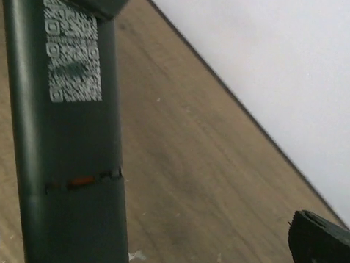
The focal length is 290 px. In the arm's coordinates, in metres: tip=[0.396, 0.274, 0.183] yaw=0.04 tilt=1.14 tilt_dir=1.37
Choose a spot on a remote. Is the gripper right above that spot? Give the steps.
Remote: at (66, 169)
Going straight down, the gripper lands at: (126, 244)
Gap right in the picture: about -0.031 m
Gap up in the picture: about 0.016 m
Picture right, in the arm's axes = (cos(yaw), sin(yaw)) = (cos(0.04), sin(0.04)) = (0.999, 0.040)
Picture up, in the arm's axes = (-sin(yaw), cos(yaw)) = (-0.040, 0.999)
Move = gap right * picture right + gap up * picture up = -0.031 * (0.999, 0.040) + 0.016 * (-0.040, 0.999) = (-0.032, 0.015) m
Target = tip + move = (0.396, 0.274) + (-0.032, 0.015) = (0.364, 0.289) m
Length of the move = sqrt((-0.032)^2 + 0.015^2) = 0.035 m
Lined up (within 0.02 m)? 0.035 >= 0.02, so no
